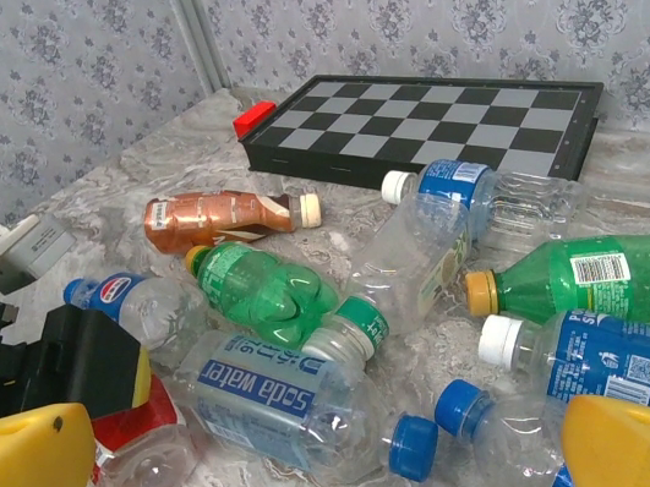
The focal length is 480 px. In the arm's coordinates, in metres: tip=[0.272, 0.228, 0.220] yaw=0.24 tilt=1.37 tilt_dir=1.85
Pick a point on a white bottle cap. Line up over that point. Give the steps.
White bottle cap: at (501, 330)
Going straight down, the gripper lands: below the picture
Error right in the picture ≈ 0.075 m
Error up in the picture ≈ 0.140 m
Picture right, in the arm's axes = (cos(yaw), sin(yaw)) = (cos(0.24), sin(0.24)) = (0.971, 0.238)
Picture up, in the arm's axes = (-sin(yaw), cos(yaw)) = (-0.238, 0.971)
Move = error right × picture right + error up × picture up = 0.075 × (0.971, 0.238) + 0.140 × (-0.238, 0.971) = (0.040, 0.154) m
Target = tip + move = (0.272, 0.228) + (0.040, 0.154) = (0.312, 0.382) m
Distance to move = √(0.040² + 0.154²) = 0.159 m
Lined up before moving (within 0.02 m)? 0.159 ≥ 0.02, so no
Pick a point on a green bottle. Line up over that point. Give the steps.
Green bottle: at (267, 294)
Going straight down, the gripper lands: below the picture
Error right in the picture ≈ -0.071 m
Error up in the picture ≈ 0.201 m
Picture right, in the arm's axes = (cos(yaw), sin(yaw)) = (cos(0.24), sin(0.24)) = (0.971, 0.238)
Picture up, in the arm's axes = (-sin(yaw), cos(yaw)) = (-0.238, 0.971)
Move = error right × picture right + error up × picture up = -0.071 × (0.971, 0.238) + 0.201 × (-0.238, 0.971) = (-0.117, 0.178) m
Target = tip + move = (0.272, 0.228) + (-0.117, 0.178) = (0.155, 0.406) m
Distance to move = √((-0.117)² + 0.178²) = 0.213 m
Lined up before moving (within 0.02 m)? 0.213 ≥ 0.02, so no
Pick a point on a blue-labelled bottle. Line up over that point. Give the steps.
Blue-labelled bottle: at (512, 432)
Going straight down, the gripper lands: below the picture
Error right in the picture ≈ 0.062 m
Error up in the picture ≈ 0.076 m
Picture right, in the arm's axes = (cos(yaw), sin(yaw)) = (cos(0.24), sin(0.24)) = (0.971, 0.238)
Picture up, in the arm's axes = (-sin(yaw), cos(yaw)) = (-0.238, 0.971)
Move = error right × picture right + error up × picture up = 0.062 × (0.971, 0.238) + 0.076 × (-0.238, 0.971) = (0.042, 0.089) m
Target = tip + move = (0.272, 0.228) + (0.042, 0.089) = (0.314, 0.317) m
Distance to move = √(0.042² + 0.089²) = 0.098 m
Lined up before moving (within 0.02 m)? 0.098 ≥ 0.02, so no
